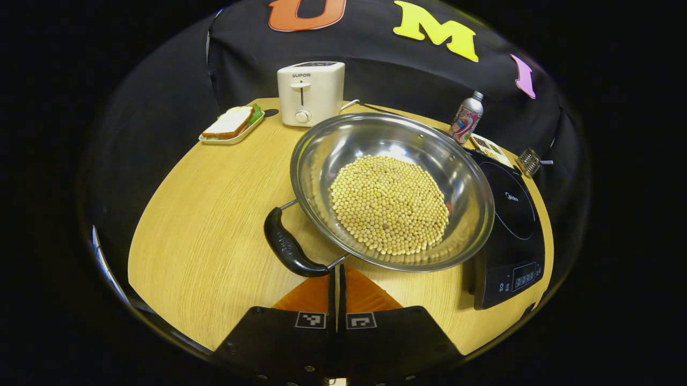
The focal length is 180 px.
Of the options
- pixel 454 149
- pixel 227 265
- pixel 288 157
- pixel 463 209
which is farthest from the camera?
pixel 288 157

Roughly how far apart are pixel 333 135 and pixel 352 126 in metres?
0.040

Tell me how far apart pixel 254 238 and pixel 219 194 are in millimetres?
113

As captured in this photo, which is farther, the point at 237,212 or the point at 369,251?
the point at 237,212

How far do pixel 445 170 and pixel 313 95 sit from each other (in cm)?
28.5

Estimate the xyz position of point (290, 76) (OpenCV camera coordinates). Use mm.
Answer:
(-96, -252, 231)

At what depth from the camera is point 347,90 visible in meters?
0.520

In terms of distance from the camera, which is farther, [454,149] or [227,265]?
[454,149]

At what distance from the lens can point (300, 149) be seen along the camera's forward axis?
191 mm

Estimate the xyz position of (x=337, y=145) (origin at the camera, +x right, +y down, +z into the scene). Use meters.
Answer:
(-0.008, -0.091, 0.255)

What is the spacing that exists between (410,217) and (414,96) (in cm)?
57.6

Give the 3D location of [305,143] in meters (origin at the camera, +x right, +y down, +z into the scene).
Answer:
(-0.046, -0.075, 0.202)

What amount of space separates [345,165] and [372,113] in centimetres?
11.6

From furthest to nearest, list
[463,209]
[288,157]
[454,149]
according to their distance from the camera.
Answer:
[288,157] → [454,149] → [463,209]

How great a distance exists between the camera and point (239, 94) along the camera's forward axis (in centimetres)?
49.2

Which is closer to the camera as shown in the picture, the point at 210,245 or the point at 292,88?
the point at 210,245

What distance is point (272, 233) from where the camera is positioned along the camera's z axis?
0.451 feet

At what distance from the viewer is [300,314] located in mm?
65

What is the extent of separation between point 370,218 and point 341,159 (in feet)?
0.378

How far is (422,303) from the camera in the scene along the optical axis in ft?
0.486

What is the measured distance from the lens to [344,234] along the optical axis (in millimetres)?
198

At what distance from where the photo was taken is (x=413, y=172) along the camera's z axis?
26.6cm

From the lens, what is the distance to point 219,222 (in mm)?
195
